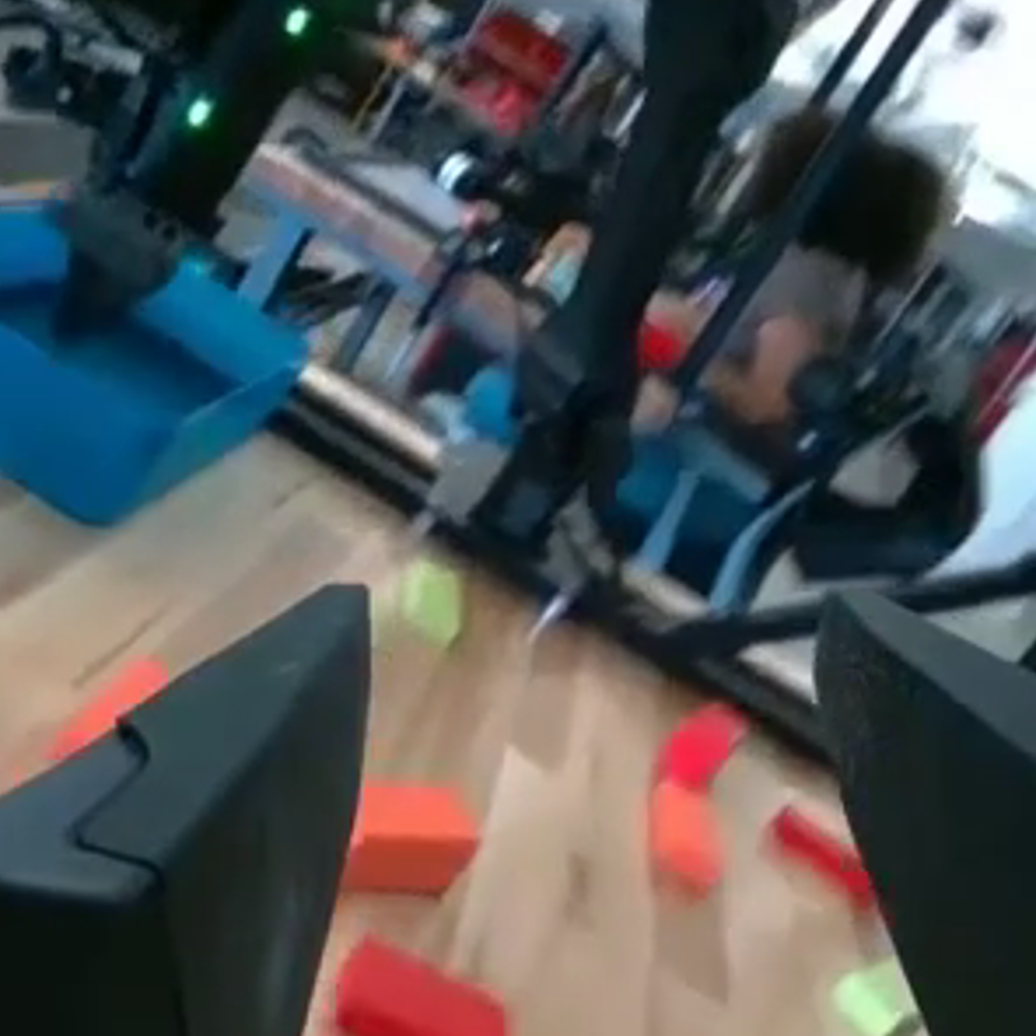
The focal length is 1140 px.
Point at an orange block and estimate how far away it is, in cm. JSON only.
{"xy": [414, 838], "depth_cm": 43.1}
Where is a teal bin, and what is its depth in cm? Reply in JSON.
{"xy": [96, 418], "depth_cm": 52.7}
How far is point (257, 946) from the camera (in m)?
0.074
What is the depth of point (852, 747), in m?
0.097
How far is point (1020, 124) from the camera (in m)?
3.895
